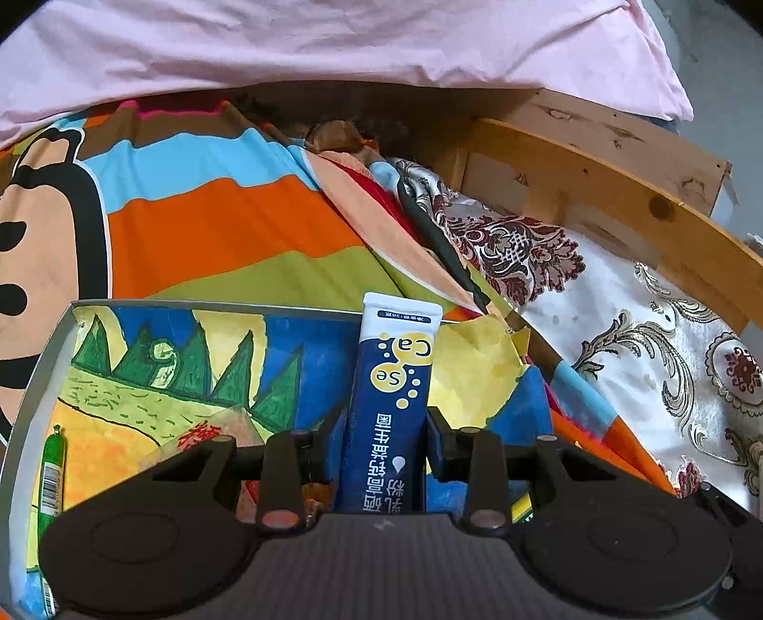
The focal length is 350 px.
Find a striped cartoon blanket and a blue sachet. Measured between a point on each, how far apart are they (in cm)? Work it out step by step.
Striped cartoon blanket: pixel (229, 234), depth ~ 25.3 cm
Blue sachet: pixel (394, 396), depth ~ 13.8 cm
Difference in the image plane ~ 16.3 cm
Depth difference = 25.3 - 13.8 = 11.5 cm
Total distance = sqrt(difference in the image plane**2 + depth difference**2) = sqrt(16.3**2 + 11.5**2) = 19.9 cm
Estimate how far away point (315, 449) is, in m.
0.096
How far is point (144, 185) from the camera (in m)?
0.240
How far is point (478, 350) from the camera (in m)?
0.232
